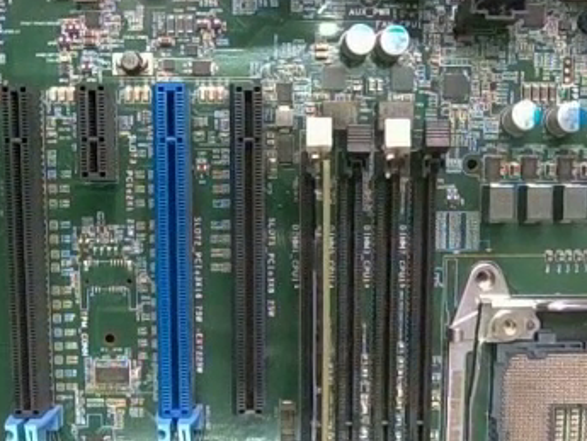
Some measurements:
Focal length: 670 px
Q1. Please tell me the depth of the spot at (410, 58) as seen from the camera. I need it in inches.
A1. Its depth is about 7.5 inches.

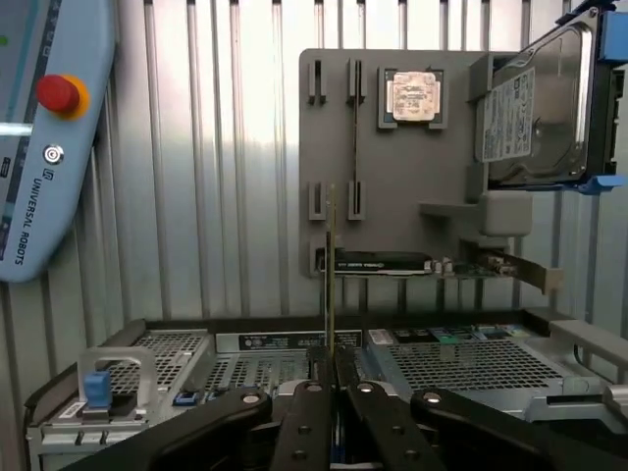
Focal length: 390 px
Q2. Please tell me the depth of the spot at (38, 130) as seen from the camera. I need it in inches.
A2. Its depth is about 12.9 inches.

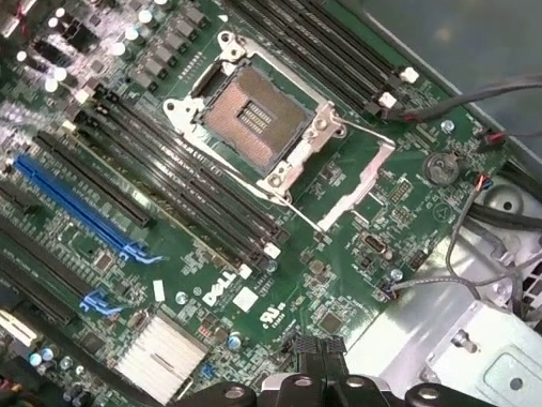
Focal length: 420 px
Q3. Please tell me the depth of the spot at (98, 44) as seen from the camera. I need it in inches.
A3. Its depth is about 11.1 inches.

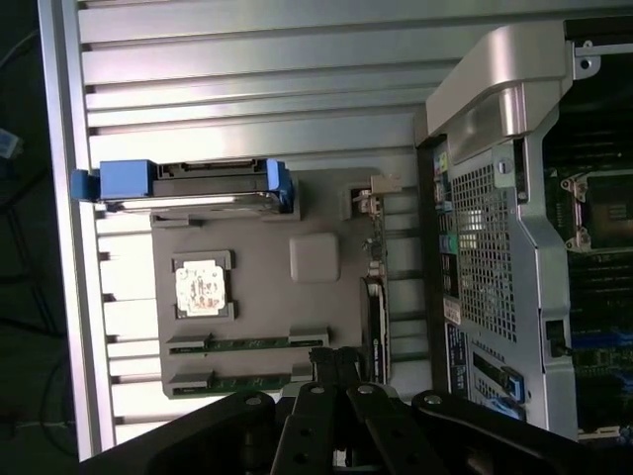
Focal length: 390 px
Q4. Please tell me the depth of the spot at (136, 178) as seen from the camera. I need it in inches.
A4. Its depth is about 8.3 inches.

